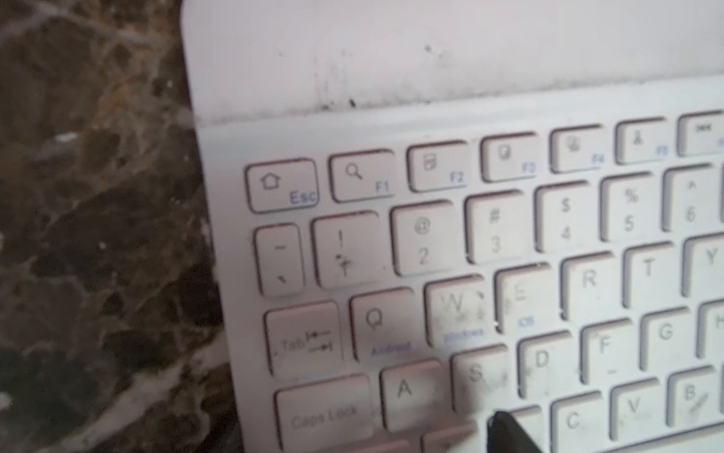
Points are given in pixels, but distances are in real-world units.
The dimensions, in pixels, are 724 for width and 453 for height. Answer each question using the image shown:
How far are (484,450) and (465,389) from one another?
0.051ft

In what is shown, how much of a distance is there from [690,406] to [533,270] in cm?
5.8

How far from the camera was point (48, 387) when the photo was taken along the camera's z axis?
8.4 centimetres

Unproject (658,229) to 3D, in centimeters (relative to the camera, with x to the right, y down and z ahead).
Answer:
(6.9, 0.0, 10.0)

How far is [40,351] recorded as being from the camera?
0.271ft

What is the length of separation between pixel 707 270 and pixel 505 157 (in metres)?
0.060

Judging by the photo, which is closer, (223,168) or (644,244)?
(223,168)

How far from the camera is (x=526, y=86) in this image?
0.291ft

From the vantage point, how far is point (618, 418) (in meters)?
0.107

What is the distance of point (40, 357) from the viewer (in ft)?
0.271

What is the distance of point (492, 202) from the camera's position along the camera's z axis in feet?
0.296

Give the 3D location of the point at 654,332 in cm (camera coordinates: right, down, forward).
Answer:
(7.0, 2.3, 10.4)

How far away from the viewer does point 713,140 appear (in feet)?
0.322

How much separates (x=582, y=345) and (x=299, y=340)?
65 millimetres

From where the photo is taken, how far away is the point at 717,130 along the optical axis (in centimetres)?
9.8

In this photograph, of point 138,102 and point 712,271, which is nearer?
point 138,102

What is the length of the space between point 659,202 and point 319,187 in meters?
0.079

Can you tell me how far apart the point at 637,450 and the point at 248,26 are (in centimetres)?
12.8

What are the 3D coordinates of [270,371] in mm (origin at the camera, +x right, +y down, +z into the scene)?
(-18, 27, 88)

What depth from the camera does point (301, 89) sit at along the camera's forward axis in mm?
79
